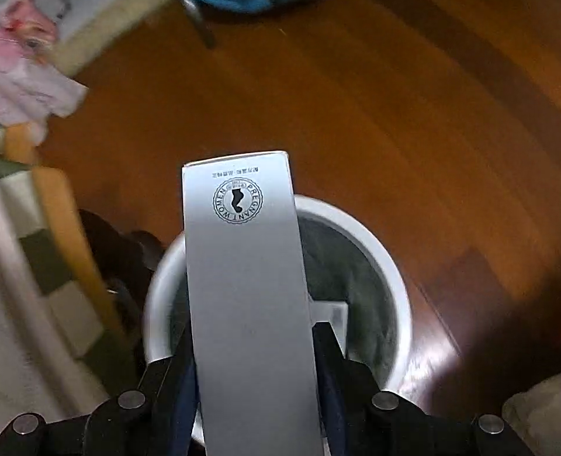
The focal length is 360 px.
[request] How far back from the lens is the spot at pixel (58,351)?
[reply] 270 mm
[request] Say the depth of the tall grey carton at (249,310).
[reply] 101 mm
[request] need distance the spot at pixel (321,416) to the tall grey carton at (249,310)
[reply] 39 mm
[request] Looking at this photo, what's the depth of the spot at pixel (290,22)?
[reply] 759 mm
[request] Which is closest to the camera between the spot at pixel (162,295) and the spot at pixel (322,397)?
[reply] the spot at pixel (322,397)
